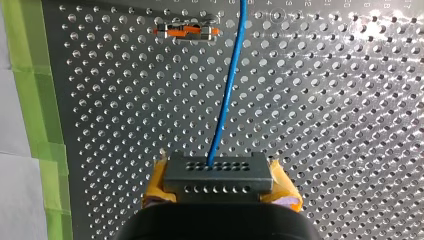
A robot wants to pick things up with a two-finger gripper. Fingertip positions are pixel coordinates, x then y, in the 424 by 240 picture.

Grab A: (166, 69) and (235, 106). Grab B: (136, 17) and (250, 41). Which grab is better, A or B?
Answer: B

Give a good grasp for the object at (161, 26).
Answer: [[193, 5], [193, 54]]

